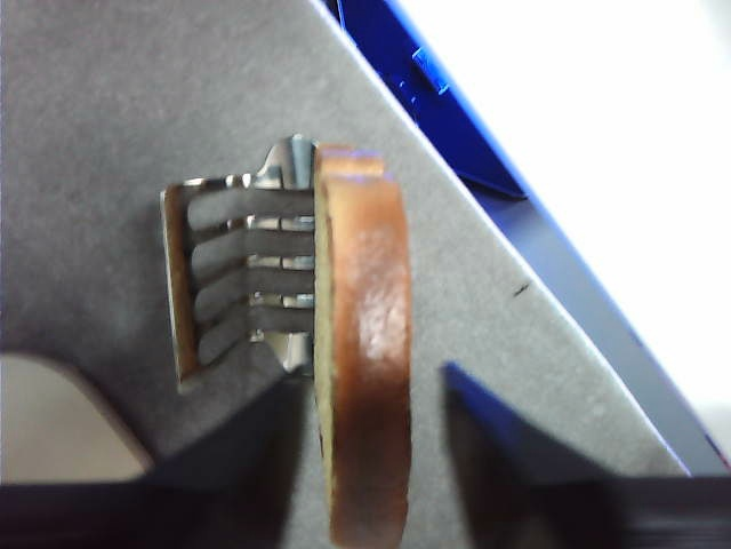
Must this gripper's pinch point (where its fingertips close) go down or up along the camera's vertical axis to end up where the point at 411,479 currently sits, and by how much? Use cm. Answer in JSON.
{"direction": "down", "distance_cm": 8.1}

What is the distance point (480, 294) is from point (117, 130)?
185 millimetres

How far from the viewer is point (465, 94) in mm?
234

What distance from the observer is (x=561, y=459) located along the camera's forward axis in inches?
3.31

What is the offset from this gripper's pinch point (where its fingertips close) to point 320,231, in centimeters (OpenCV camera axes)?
(-1.6, -4.2, 1.8)

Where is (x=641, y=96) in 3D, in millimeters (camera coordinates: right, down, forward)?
(120, -80, 234)

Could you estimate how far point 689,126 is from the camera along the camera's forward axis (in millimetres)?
237

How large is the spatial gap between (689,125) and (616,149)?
0.111ft

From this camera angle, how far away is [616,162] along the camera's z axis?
0.241 meters

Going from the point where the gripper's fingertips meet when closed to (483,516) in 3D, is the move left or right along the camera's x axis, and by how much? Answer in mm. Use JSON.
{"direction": "right", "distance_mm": 20}

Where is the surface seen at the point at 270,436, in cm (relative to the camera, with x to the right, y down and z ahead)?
(-1.9, 3.0, 9.6)

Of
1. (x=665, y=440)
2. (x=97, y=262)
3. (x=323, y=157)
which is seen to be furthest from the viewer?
(x=665, y=440)

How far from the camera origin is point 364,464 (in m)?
0.108

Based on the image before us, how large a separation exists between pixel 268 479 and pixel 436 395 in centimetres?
18.1

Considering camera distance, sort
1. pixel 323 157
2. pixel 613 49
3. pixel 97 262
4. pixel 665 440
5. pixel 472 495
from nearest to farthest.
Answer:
pixel 472 495 < pixel 323 157 < pixel 613 49 < pixel 97 262 < pixel 665 440

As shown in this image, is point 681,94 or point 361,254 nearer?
point 361,254

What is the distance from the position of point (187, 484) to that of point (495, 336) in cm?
20.2

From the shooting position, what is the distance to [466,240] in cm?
24.7

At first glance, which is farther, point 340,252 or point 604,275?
point 604,275

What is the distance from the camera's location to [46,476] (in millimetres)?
202

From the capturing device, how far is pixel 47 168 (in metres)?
0.240

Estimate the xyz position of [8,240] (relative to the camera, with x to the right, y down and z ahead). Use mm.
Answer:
(-175, -17, 249)

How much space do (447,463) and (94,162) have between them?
229 mm

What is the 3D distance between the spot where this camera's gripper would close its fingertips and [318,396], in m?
0.047

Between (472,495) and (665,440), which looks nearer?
(472,495)

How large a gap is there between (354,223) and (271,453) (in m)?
0.048

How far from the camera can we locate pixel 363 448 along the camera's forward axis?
10.7cm
